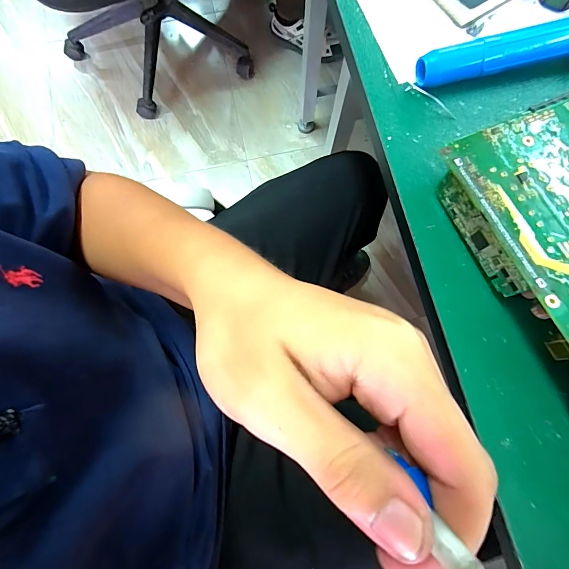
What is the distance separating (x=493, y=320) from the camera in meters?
0.23

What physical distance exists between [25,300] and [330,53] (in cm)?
125.6

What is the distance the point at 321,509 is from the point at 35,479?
10.24 inches

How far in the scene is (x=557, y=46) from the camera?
0.824 feet

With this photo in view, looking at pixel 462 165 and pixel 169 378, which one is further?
pixel 169 378

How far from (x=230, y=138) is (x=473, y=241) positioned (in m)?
1.02

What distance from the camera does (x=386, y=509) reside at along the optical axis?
0.320ft

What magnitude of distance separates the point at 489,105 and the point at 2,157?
360mm

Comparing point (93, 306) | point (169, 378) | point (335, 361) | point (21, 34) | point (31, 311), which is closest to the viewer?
point (335, 361)

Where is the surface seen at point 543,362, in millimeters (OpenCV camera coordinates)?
(171, 51, 228)

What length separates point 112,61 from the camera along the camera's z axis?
116.6 cm

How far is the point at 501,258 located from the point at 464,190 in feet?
0.16

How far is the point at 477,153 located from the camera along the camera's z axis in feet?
0.71

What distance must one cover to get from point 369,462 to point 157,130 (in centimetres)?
125.1

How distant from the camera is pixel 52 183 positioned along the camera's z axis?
244mm

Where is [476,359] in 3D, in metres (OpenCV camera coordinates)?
(0.128, 0.049, 0.230)

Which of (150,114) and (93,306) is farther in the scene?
(150,114)

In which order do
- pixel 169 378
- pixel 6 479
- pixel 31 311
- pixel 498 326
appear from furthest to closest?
pixel 169 378 → pixel 498 326 → pixel 31 311 → pixel 6 479

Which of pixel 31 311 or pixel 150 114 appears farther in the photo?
pixel 150 114

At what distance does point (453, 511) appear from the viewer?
0.10m

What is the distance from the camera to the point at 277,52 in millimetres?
1173

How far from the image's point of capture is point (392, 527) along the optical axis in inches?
3.81

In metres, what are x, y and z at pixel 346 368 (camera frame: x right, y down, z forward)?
(0.019, 0.025, 0.105)
